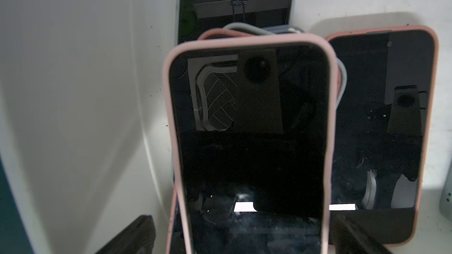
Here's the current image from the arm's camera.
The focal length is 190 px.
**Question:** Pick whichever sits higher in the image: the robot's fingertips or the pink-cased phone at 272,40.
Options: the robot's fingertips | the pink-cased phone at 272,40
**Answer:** the pink-cased phone at 272,40

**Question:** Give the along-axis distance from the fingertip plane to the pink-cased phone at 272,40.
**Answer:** 2.4 centimeters

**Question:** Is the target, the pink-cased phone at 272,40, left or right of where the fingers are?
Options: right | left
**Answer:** right

